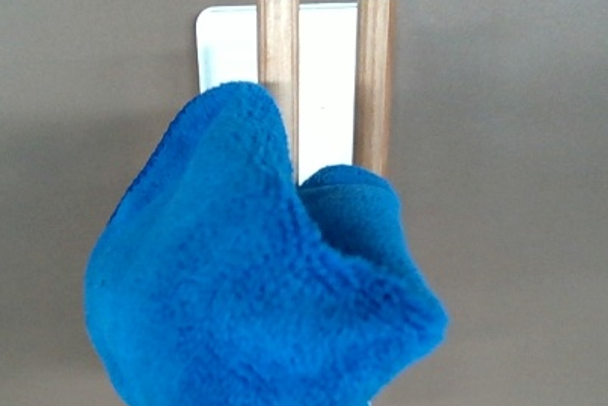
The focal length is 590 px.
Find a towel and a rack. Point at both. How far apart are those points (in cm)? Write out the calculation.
Towel: at (257, 325), depth ≈ 12.9 cm
Rack: at (325, 61), depth ≈ 33.1 cm
Difference across the image ≈ 12.6 cm
Depth difference = 33.1 − 12.9 = 20.2 cm
Straight-line distance = √(difference across the image² + depth difference²) = √(12.6² + 20.2²) = 23.8 cm
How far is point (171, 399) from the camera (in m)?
0.129
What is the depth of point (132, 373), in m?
0.135
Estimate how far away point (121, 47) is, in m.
0.325
